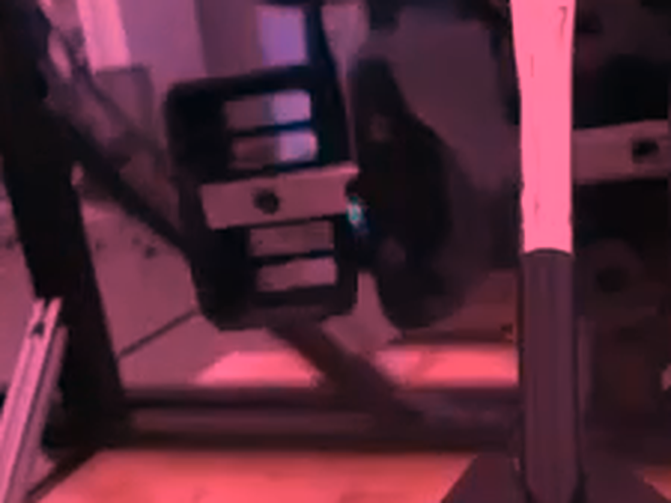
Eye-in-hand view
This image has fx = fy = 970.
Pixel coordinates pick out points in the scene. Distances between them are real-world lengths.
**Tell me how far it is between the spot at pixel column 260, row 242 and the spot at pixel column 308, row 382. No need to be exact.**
Approximately 46 centimeters

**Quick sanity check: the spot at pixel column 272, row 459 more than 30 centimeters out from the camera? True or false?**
True

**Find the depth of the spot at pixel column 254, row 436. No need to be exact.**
Approximately 63 centimeters

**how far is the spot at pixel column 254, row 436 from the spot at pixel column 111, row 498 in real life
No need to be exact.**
Approximately 9 centimeters

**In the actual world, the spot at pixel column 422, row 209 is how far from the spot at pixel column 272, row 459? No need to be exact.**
Approximately 45 centimeters

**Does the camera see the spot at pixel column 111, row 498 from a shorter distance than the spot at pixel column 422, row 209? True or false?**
False

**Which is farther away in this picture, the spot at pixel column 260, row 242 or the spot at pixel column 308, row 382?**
The spot at pixel column 308, row 382

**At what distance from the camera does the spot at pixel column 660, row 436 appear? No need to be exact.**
Approximately 51 centimeters

